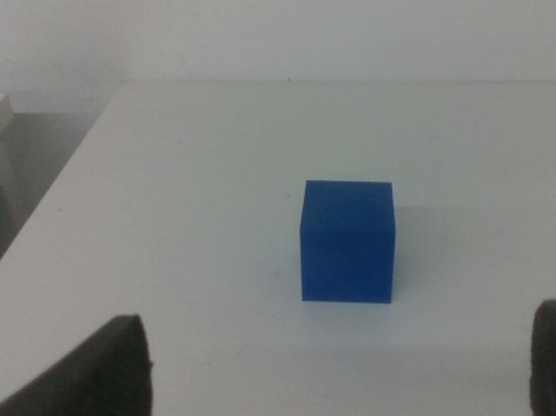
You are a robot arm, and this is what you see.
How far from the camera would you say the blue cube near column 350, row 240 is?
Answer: 0.328m
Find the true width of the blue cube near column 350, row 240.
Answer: 0.049m
